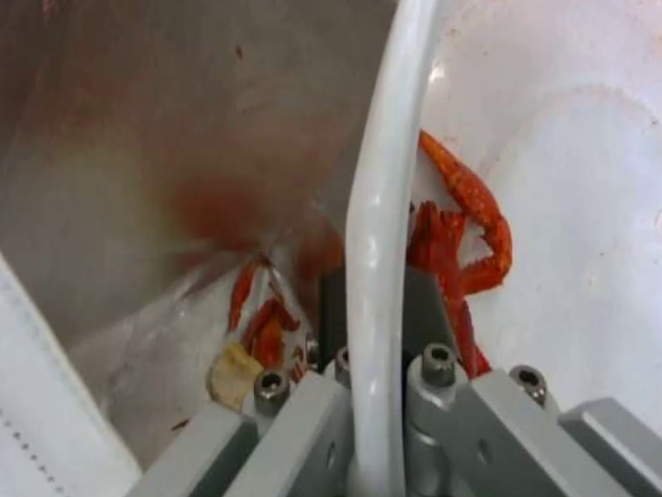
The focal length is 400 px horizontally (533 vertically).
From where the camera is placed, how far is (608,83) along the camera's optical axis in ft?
0.63

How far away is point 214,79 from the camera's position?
0.759ft

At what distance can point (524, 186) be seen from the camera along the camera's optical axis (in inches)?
7.65

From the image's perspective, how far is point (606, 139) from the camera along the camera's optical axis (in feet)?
0.63

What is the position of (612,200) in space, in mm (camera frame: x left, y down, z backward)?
(-139, -18, -195)

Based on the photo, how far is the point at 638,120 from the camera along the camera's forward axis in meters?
0.19

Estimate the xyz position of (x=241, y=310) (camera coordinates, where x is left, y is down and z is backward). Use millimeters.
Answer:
(85, 45, -379)

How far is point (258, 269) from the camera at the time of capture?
40.2 cm

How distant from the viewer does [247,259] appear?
1.309 ft

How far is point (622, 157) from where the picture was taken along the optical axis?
19.2cm

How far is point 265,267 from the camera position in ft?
1.34

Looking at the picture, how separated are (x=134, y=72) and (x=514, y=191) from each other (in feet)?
0.64

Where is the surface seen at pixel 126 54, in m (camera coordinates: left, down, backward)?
(0.098, -0.070, -0.192)
